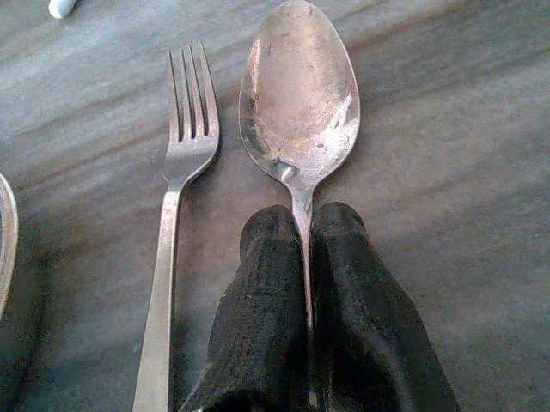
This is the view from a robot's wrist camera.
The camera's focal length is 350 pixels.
<question>depth of point (247,189)
Answer in a sentence.</question>
<answer>Point (247,189) has a depth from the camera of 11.3cm.</answer>
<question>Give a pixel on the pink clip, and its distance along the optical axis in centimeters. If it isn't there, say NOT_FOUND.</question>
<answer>NOT_FOUND</answer>
